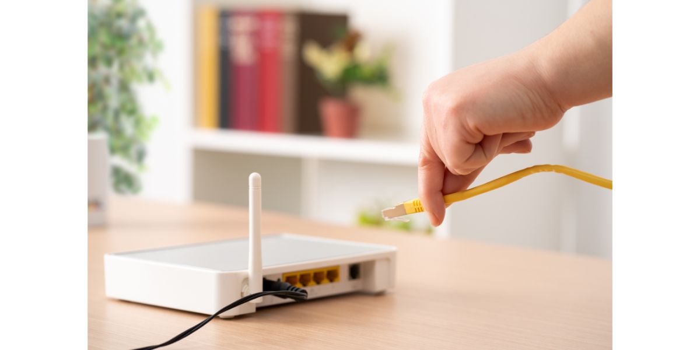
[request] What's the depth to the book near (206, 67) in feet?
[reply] 7.7 feet
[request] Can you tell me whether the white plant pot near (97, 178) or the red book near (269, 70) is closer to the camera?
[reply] the white plant pot
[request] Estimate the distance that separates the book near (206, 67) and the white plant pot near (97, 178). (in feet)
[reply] 2.5 feet
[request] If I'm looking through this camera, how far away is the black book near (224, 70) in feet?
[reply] 7.7 feet
